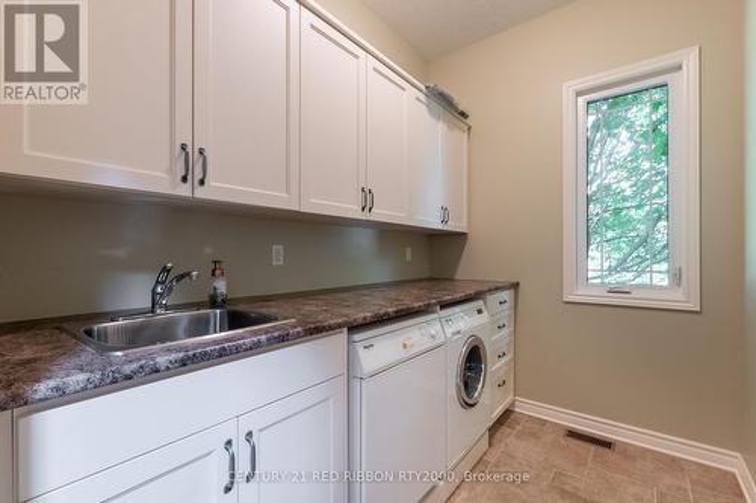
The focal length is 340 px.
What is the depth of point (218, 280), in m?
1.466
